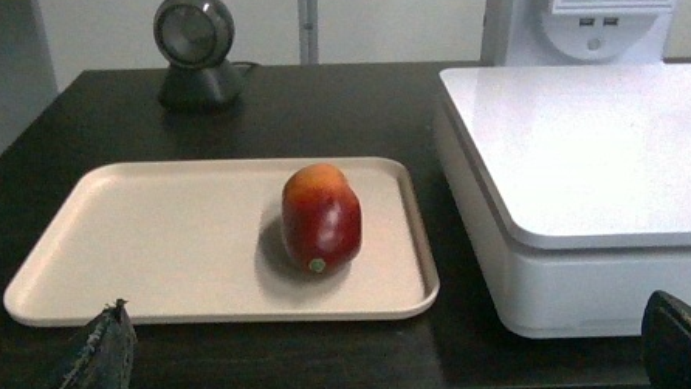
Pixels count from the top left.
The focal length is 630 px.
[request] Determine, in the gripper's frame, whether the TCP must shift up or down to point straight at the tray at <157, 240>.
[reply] To aim directly at the tray at <157, 240>, the end effector must shift, in its own frame, down.
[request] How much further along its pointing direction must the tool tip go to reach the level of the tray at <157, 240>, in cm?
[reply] Approx. 33.5 cm.
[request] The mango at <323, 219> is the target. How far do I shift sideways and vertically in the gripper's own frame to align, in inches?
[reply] The gripper should go 0.4 in left and 6.5 in down.
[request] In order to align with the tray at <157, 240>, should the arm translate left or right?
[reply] The tray at <157, 240>? left.
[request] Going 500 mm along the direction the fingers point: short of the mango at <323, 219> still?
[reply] no
